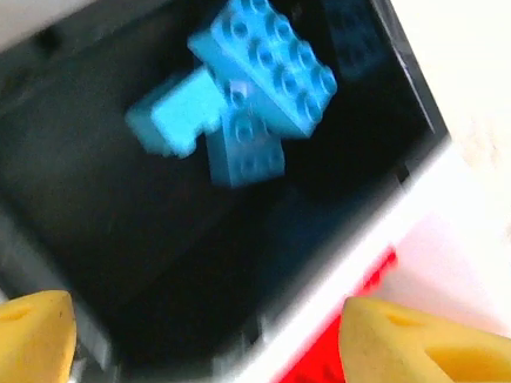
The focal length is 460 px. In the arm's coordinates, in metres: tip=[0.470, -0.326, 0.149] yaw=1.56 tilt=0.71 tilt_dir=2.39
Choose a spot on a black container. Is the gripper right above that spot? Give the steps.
Black container: pixel (177, 264)
Spot straight below the gripper: (67, 237)
Offset right in the picture ≈ 0.049 m
Offset up in the picture ≈ -0.014 m
Picture right, in the arm's axes = (cos(yaw), sin(yaw)) = (cos(1.56), sin(1.56)) = (0.011, 1.000)
Picture up, in the arm's axes = (-sin(yaw), cos(yaw)) = (-1.000, 0.011)
Move = offset right * picture right + offset up * picture up = 0.049 * (0.011, 1.000) + (-0.014) * (-1.000, 0.011) = (0.015, 0.049) m
New position = tip + move = (0.470, -0.326) + (0.015, 0.049) = (0.485, -0.277) m
Length of the move = sqrt(0.015^2 + 0.049^2) = 0.051 m
Lined up (within 0.02 m)? 0.051 >= 0.02, so no
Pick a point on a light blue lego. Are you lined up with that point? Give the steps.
Light blue lego: pixel (250, 45)
Spot straight below the gripper: (67, 237)
Offset right in the picture ≈ 0.061 m
Offset up in the picture ≈ 0.081 m
Picture right, in the arm's axes = (cos(yaw), sin(yaw)) = (cos(1.56), sin(1.56)) = (0.011, 1.000)
Picture up, in the arm's axes = (-sin(yaw), cos(yaw)) = (-1.000, 0.011)
Move = offset right * picture right + offset up * picture up = 0.061 * (0.011, 1.000) + 0.081 * (-1.000, 0.011) = (-0.080, 0.062) m
New position = tip + move = (0.470, -0.326) + (-0.080, 0.062) = (0.390, -0.264) m
Length of the move = sqrt((-0.080)^2 + 0.062^2) = 0.101 m
Lined up (within 0.02 m)? 0.101 >= 0.02, so no
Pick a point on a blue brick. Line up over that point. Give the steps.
Blue brick: pixel (244, 153)
Spot straight below the gripper: (67, 237)
Offset right in the picture ≈ 0.076 m
Offset up in the picture ≈ 0.037 m
Picture right, in the arm's axes = (cos(yaw), sin(yaw)) = (cos(1.56), sin(1.56)) = (0.011, 1.000)
Picture up, in the arm's axes = (-sin(yaw), cos(yaw)) = (-1.000, 0.011)
Move = offset right * picture right + offset up * picture up = 0.076 * (0.011, 1.000) + 0.037 * (-1.000, 0.011) = (-0.036, 0.076) m
New position = tip + move = (0.470, -0.326) + (-0.036, 0.076) = (0.434, -0.250) m
Length of the move = sqrt((-0.036)^2 + 0.076^2) = 0.084 m
Lined up before moving (within 0.02 m)? 0.084 >= 0.02, so no
